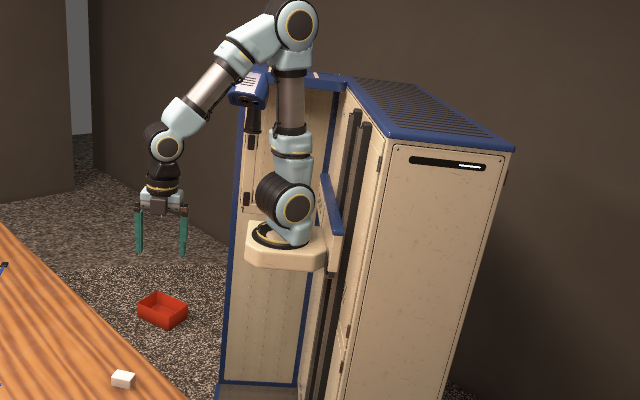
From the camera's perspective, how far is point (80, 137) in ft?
17.499

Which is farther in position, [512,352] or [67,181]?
[67,181]

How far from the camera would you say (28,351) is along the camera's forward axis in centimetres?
127.3

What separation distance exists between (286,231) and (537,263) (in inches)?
53.47

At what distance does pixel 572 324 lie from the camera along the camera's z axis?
205.2cm

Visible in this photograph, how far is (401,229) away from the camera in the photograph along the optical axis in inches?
39.81

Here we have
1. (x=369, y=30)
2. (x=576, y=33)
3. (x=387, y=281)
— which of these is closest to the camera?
(x=387, y=281)

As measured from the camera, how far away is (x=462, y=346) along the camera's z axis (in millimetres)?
2414

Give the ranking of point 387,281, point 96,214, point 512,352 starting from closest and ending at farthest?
1. point 387,281
2. point 512,352
3. point 96,214

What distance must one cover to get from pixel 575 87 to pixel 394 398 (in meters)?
1.381

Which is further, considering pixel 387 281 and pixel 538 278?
pixel 538 278

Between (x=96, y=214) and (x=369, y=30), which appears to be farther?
(x=96, y=214)

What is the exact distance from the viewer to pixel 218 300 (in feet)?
9.438

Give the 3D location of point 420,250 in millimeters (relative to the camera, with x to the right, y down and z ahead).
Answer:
(209, 105, 1033)

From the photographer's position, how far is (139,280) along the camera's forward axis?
9.705ft

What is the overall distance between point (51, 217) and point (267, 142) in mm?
2574

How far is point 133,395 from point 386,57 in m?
1.822

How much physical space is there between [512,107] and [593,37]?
1.232 ft

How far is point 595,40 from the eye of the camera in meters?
1.800

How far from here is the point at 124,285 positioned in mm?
2889

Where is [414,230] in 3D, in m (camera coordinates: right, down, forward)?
(0.193, 0.062, 1.014)

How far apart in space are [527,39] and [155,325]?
220.9cm

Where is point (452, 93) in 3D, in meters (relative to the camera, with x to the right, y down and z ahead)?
(0.586, -0.471, 2.193)
